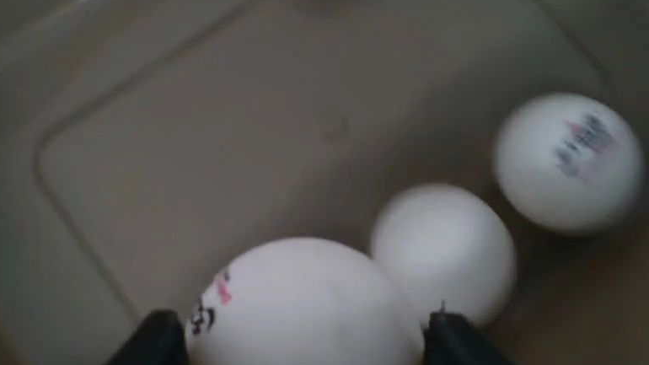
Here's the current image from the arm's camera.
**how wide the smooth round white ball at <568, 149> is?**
approx. 4.4 centimeters

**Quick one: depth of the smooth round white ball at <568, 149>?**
approx. 22.4 centimeters

